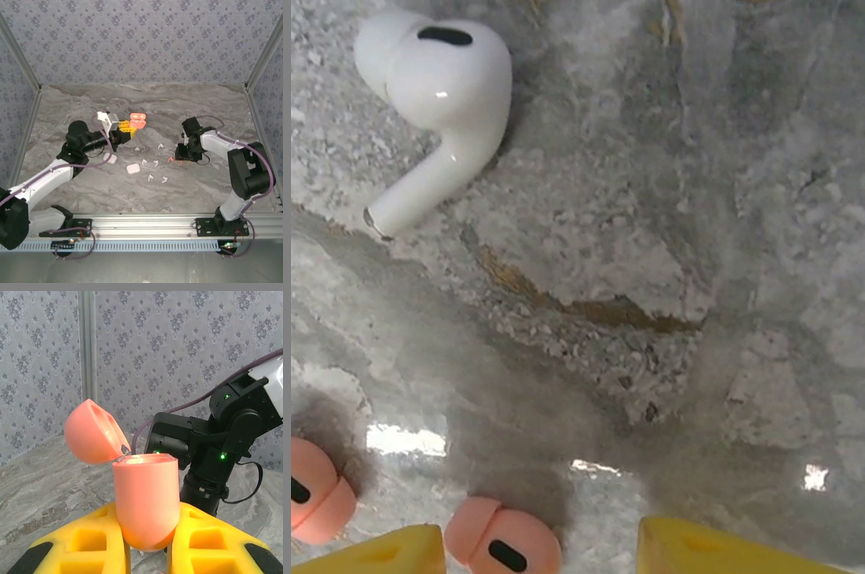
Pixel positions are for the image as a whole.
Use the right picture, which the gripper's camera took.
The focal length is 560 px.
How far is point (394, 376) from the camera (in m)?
0.100
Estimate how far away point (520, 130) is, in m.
0.082
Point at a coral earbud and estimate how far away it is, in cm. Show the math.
Location: (501, 552)
Endpoints: (467, 567), (560, 550)
Size in pixels = sqrt((560 - 467)^2 + (567 - 550)^2) = 95 px
True size ≈ 1.7 cm
Depth = focal length * true size / size in pixels = 560 * 1.7 / 95 = 10.0 cm
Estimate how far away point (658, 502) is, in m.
0.097
